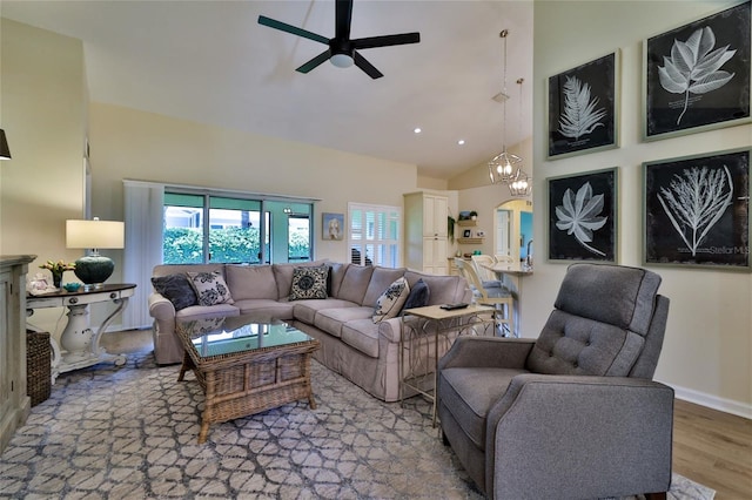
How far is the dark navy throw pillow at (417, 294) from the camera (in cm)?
278.9
